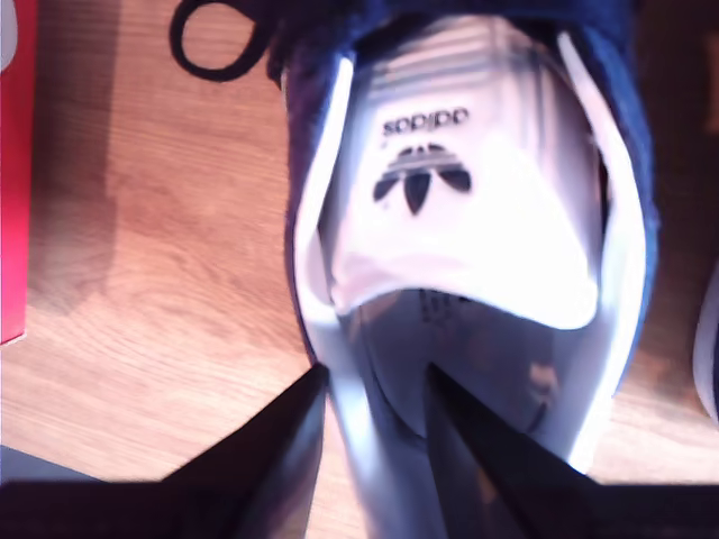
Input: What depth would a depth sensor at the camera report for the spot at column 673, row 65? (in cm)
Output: About 15.9 cm
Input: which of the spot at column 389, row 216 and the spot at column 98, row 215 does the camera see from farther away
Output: The spot at column 98, row 215
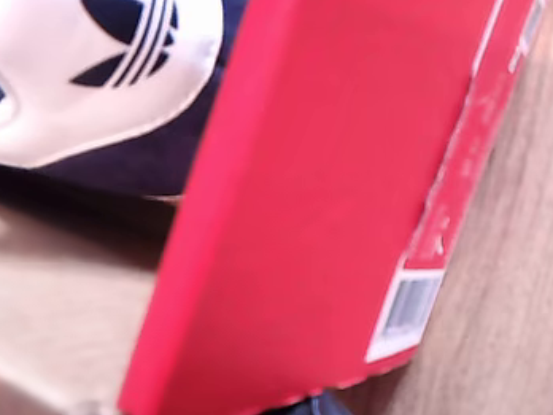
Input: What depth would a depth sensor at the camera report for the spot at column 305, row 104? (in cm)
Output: About 8.6 cm
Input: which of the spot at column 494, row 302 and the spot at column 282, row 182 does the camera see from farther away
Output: The spot at column 494, row 302
